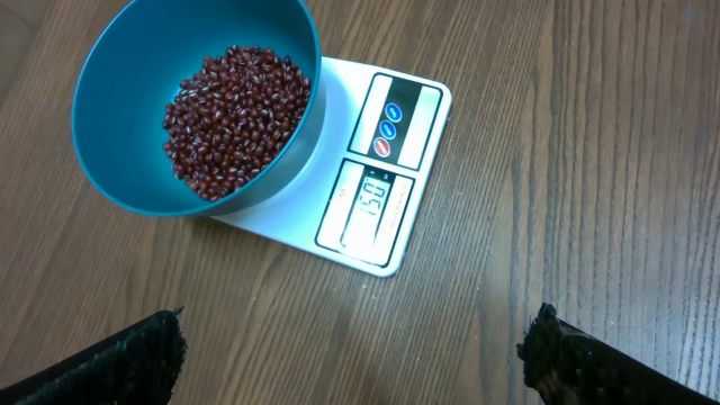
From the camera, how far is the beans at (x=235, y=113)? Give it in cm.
Approximately 25.5 centimeters.
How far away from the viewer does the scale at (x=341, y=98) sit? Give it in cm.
Somewhere near 28.4 centimeters.
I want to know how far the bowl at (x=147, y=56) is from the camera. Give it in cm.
Around 26.5 centimeters.
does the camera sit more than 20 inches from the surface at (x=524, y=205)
nope
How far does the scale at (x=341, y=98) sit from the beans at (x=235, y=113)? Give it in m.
Best guess: 0.080 meters.
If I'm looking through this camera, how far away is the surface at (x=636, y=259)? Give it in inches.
It's about 9.3 inches away.
